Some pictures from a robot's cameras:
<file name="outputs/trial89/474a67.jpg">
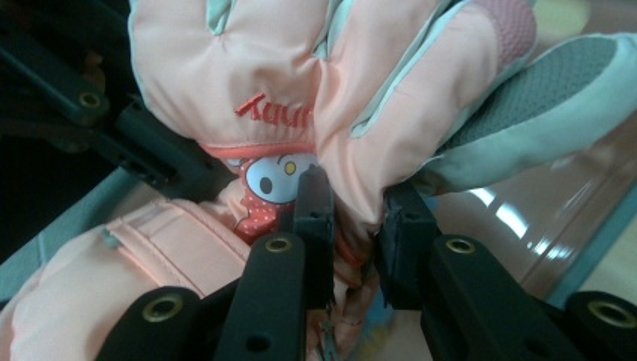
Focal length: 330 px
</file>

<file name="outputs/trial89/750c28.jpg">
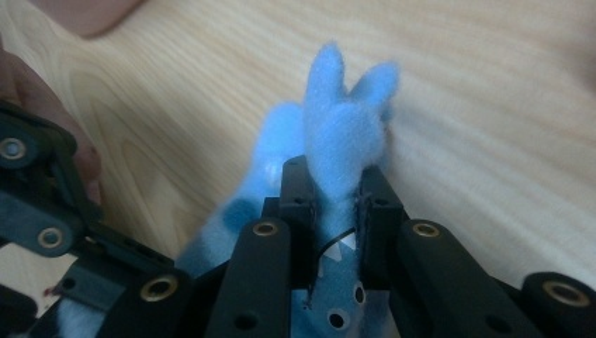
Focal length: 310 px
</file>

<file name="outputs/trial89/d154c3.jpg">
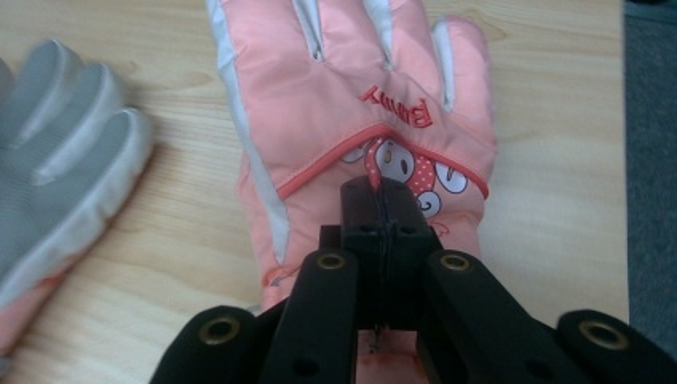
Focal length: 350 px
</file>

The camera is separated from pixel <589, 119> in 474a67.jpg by three inches.
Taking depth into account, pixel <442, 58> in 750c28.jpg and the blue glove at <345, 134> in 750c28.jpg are three inches apart.
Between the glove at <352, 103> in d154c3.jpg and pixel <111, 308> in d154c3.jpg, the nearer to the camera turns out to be the glove at <352, 103> in d154c3.jpg.
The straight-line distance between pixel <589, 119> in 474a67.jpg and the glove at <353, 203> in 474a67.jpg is two inches.
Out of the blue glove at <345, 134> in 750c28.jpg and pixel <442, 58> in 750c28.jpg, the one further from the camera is pixel <442, 58> in 750c28.jpg.
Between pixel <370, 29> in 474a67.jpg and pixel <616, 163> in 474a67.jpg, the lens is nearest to pixel <370, 29> in 474a67.jpg.
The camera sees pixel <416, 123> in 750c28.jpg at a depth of five inches.
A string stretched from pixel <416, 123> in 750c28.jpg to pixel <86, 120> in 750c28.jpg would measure seven inches.
